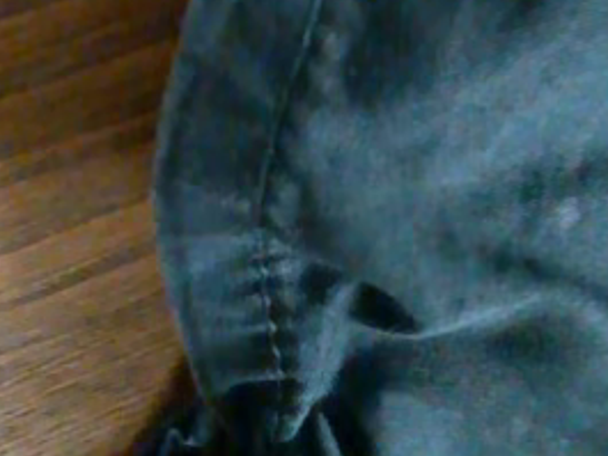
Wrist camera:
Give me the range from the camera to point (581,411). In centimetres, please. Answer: The depth is 12.4 centimetres.
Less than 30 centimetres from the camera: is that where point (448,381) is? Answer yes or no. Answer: yes
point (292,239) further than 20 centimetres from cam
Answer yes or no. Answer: no
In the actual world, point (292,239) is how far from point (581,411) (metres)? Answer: About 0.061 metres, straight-line.
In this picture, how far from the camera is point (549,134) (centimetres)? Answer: Point (549,134) sits about 10.1 centimetres away.
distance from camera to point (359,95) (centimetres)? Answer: It's 9.0 centimetres away.
